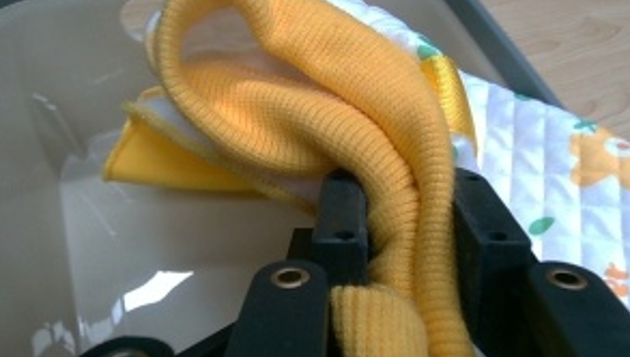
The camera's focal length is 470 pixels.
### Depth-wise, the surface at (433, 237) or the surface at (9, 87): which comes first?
the surface at (433, 237)

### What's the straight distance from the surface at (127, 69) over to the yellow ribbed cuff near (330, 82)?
13.9 cm

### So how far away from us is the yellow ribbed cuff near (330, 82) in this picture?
10.2 cm

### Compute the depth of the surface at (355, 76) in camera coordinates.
9.9 cm

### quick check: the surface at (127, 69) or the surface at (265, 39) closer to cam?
the surface at (265, 39)

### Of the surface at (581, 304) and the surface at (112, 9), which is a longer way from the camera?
the surface at (112, 9)

